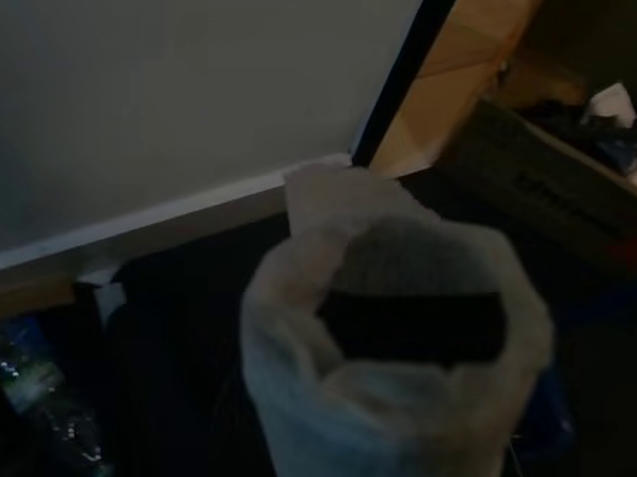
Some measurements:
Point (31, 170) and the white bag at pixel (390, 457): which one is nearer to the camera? the white bag at pixel (390, 457)
